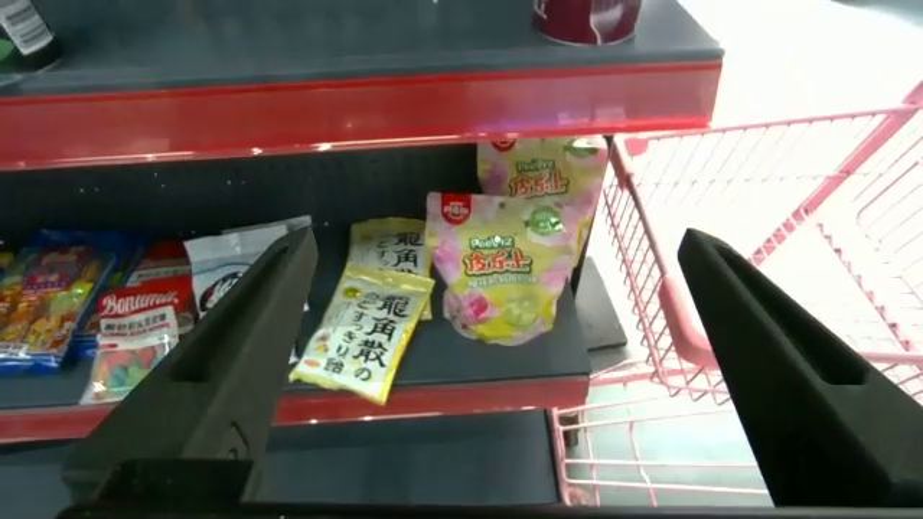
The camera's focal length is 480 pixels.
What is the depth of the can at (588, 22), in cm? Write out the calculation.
Physical span: about 6.3 cm
Opposite edges: (534, 22), (635, 22)
Apparent span = 635 - 534 = 101 px
Depth = focal length * physical span / apparent span = 480 * 6.3 / 101 = 29.9 cm
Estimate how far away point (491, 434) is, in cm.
95.1
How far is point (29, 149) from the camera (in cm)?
28.7
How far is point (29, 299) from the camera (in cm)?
66.8
